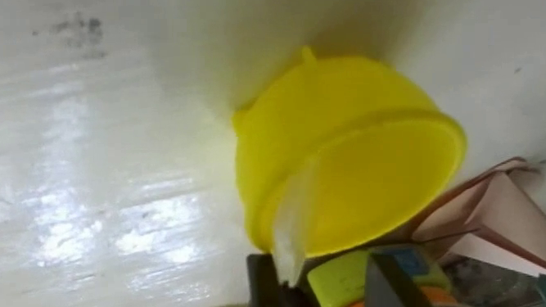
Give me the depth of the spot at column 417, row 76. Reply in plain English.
Its depth is about 0.181 m.

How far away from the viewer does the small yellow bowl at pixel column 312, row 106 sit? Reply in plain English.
It's roughly 0.138 m from the lens.

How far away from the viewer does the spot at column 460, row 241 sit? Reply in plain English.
Depth: 0.283 m.

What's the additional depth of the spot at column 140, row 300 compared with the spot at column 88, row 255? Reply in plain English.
Estimated 0.042 m.

